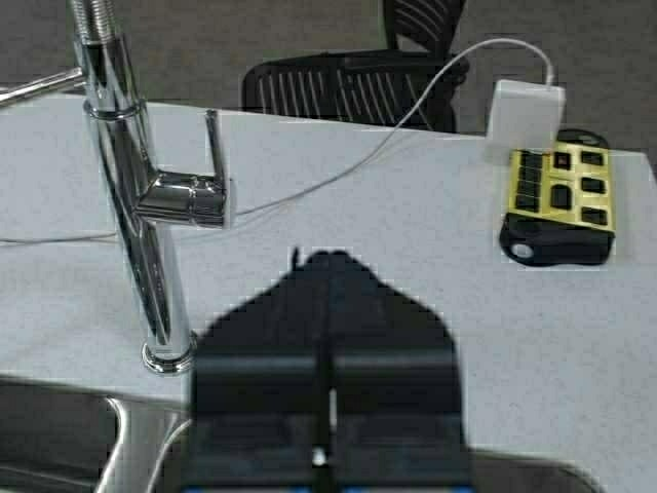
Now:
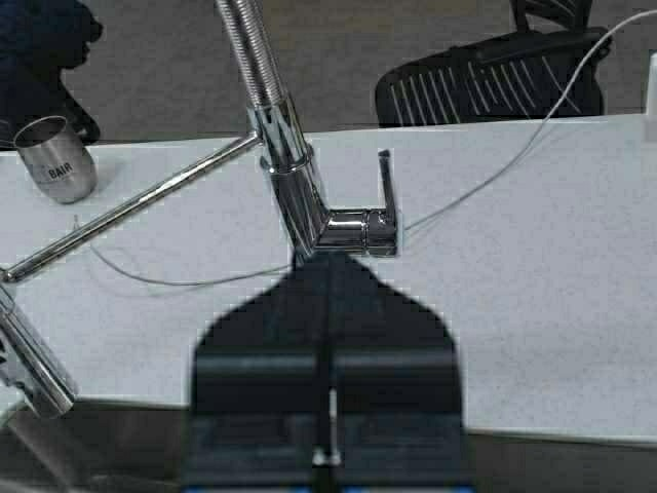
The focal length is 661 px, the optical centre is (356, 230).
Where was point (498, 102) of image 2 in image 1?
[361, 111]
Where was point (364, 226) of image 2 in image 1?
[192, 192]
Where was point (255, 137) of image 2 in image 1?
[79, 74]
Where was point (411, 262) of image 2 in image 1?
[247, 246]
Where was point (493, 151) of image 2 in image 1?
[344, 150]
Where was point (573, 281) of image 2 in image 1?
[401, 283]
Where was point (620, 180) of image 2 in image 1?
[459, 194]
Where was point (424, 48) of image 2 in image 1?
[300, 53]
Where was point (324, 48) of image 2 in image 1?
[199, 35]
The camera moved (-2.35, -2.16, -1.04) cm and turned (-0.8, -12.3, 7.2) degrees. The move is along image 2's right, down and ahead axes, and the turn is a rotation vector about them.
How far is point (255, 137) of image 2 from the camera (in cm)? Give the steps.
In image 1: (79, 74)
Lens distortion: small
With the camera's turn undone = (79, 74) rotated by (0.8, 12.3, -7.2) degrees = (217, 100)
Shift in x = 217 - 255 = -38 px
Pixels from centre = 217 - 356 = -139 px
Depth = (focal length × move right - pixels from centre × move ahead) / shift = (661 × (-2.35) - (-139) × (-1.04)) / (-38) = (-1553.35 - 144.56) / (-38) = -1697.91 / (-38) = 44.7 cm
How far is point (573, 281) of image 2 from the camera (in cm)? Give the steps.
In image 1: (401, 283)
Lens distortion: small
With the camera's turn undone = (401, 283) rotated by (0.8, 12.3, -7.2) degrees = (554, 260)
Shift in y = 260 - 281 = -21 px
Pixels from centre = 260 - 230 = 30 px
Depth = (focal length × move down - pixels from centre × move ahead) / shift = (661 × (-2.16) - 30 × (-1.04)) / (-21) = (-1427.76 - (-31.2)) / (-21) = -1396.56 / (-21) = 66.5 cm
